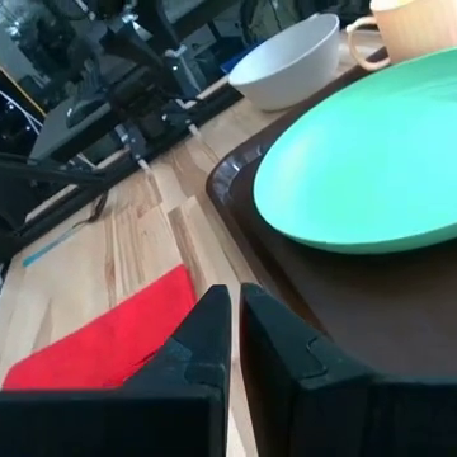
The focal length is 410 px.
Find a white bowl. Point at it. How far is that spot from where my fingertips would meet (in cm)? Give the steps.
Where the fingertips would meet: at (232, 299), depth ~ 10.9 cm
White bowl: at (283, 71), depth ~ 53.2 cm
Ahead = object depth - fingertip depth = 53.2 - 10.9 = 42.3 cm
Right of the fingertips ~ 10.8 cm
Down from the fingertips ~ -22.1 cm
Distance = sqrt(ahead**2 + right**2 + down**2) = sqrt(42.3**2 + 10.8**2 + (-22.1)**2) = 48.9 cm
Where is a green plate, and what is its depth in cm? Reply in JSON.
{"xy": [439, 144], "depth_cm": 34.4}
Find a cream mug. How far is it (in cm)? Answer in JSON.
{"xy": [425, 26], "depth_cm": 39.5}
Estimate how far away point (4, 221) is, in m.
0.80
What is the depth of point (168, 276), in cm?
42.9
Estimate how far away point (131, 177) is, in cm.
74.4
